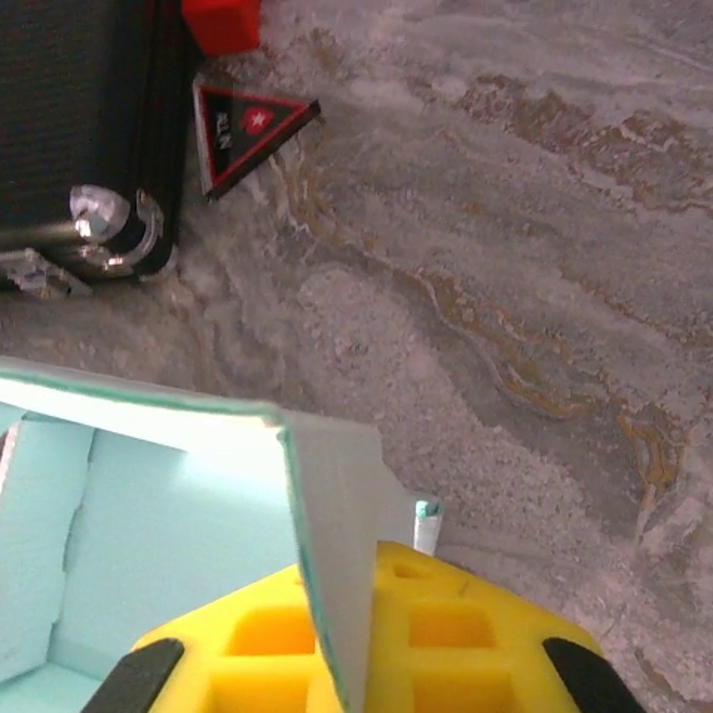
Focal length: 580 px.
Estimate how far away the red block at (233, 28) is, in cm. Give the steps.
True size ~ 3.5 cm
Opposite edges: (189, 28), (259, 28)
Apparent size = 259 - 189 = 70 px
Depth = focal length * true size / apparent size = 580 * 3.5 / 70 = 29.0 cm
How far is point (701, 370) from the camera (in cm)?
21.9
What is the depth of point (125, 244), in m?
0.229
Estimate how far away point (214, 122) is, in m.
0.282
